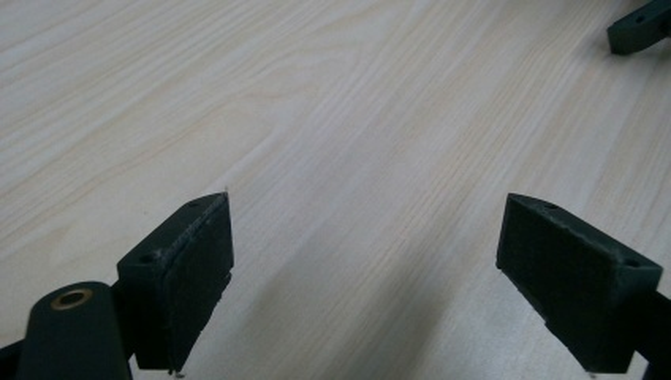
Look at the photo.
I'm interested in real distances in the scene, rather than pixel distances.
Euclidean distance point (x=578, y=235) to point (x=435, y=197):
3in
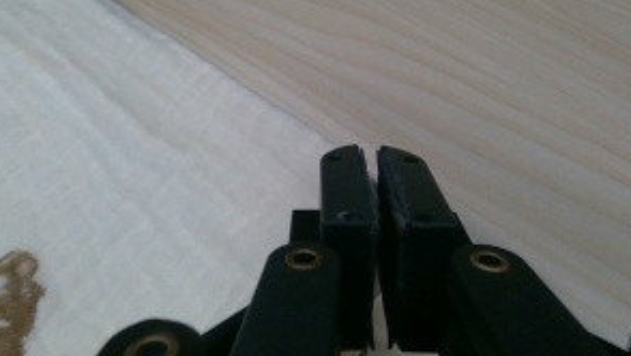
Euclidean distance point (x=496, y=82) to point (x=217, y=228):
4in
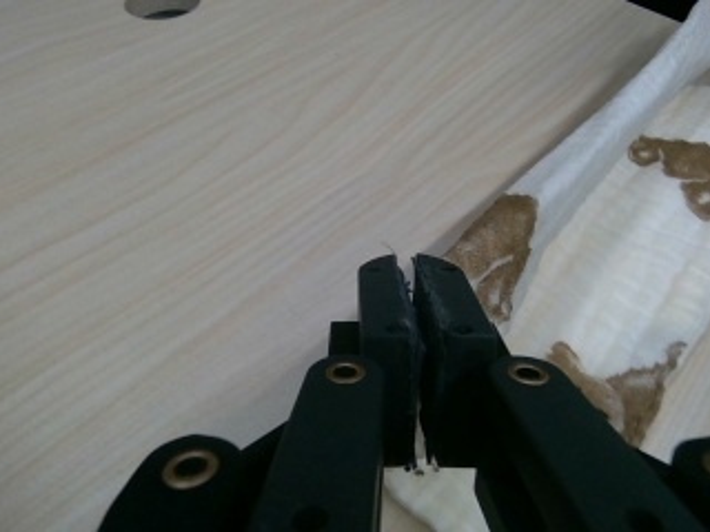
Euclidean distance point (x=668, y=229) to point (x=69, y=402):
10in
